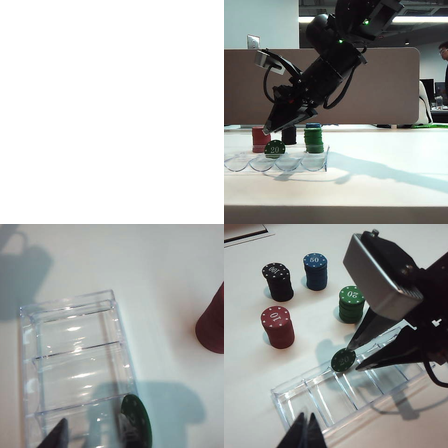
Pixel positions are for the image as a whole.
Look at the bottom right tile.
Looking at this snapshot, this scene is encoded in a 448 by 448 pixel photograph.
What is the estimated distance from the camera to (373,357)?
22.9cm

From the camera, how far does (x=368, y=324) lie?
8.88 inches

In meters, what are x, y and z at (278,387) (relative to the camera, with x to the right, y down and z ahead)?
(-0.076, 0.068, 0.280)

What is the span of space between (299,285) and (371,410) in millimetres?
256

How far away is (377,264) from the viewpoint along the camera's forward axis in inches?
5.49

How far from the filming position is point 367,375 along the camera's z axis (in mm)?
299

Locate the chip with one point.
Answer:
(343, 360)

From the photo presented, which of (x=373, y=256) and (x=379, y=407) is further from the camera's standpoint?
(x=379, y=407)

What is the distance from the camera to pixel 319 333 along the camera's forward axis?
0.336 m

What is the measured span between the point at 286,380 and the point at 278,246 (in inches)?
12.62

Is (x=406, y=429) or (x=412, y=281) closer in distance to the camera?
(x=412, y=281)

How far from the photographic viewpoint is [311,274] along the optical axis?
36.2 cm

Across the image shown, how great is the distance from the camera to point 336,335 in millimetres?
336

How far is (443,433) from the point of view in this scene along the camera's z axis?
261 mm

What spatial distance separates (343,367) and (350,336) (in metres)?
0.062

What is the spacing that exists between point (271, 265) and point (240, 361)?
16.1 centimetres

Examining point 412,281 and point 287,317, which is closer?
point 412,281

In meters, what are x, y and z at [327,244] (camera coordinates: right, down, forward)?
(-0.019, -0.208, 0.482)
